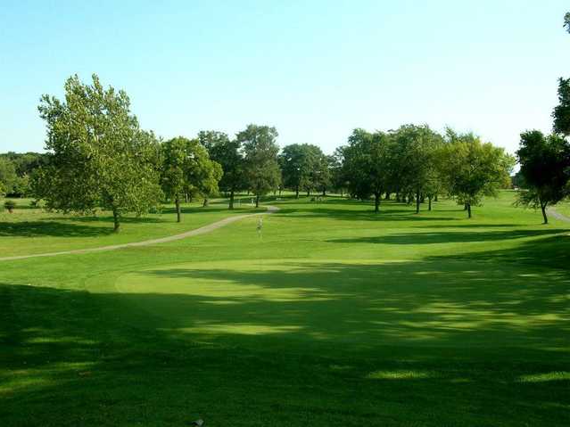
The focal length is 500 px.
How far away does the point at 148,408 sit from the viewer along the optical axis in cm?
682

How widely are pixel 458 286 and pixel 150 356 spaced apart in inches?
457

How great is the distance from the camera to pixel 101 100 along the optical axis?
54203 mm

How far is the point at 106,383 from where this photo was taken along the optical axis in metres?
8.24

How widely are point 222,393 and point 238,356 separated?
2.37 m

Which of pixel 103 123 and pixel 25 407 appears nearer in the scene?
pixel 25 407

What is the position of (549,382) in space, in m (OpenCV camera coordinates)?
(4.49, 2.87, 8.50)

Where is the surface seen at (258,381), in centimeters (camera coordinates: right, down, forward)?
(-45, 283, 847)

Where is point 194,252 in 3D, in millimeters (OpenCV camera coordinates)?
(-6276, 2710, 34588)

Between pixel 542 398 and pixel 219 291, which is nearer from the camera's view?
pixel 542 398

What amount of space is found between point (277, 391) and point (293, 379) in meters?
0.86

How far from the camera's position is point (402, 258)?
29.1 metres

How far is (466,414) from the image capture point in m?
6.88

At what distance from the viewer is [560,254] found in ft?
99.6

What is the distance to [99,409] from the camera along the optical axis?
22.4 feet

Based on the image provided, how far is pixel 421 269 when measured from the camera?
73.6 ft

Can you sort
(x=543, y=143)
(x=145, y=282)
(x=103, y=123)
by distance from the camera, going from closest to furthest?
(x=145, y=282), (x=543, y=143), (x=103, y=123)

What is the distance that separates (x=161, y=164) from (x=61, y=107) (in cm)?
1556

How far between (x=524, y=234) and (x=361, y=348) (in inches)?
1769

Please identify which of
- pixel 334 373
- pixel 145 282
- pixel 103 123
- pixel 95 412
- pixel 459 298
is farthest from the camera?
pixel 103 123

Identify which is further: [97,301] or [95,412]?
[97,301]

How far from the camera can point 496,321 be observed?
494 inches

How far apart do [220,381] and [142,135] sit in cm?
5196
